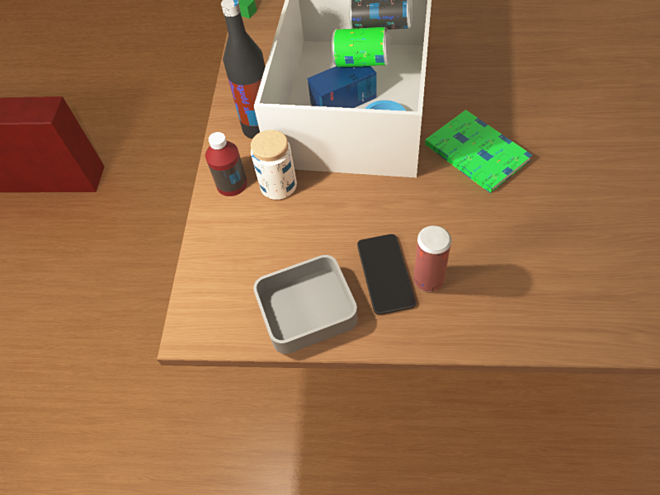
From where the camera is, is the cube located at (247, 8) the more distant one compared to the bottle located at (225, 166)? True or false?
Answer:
True
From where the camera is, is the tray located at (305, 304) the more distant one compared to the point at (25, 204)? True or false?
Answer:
False
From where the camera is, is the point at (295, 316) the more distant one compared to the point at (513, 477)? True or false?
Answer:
False
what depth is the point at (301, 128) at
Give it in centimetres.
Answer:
About 108.7 cm
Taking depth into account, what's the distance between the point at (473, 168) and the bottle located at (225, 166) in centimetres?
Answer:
About 47.7 cm
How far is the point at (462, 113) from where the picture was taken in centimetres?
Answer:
About 122.3 cm
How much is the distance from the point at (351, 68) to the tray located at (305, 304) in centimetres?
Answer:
About 52.7 cm
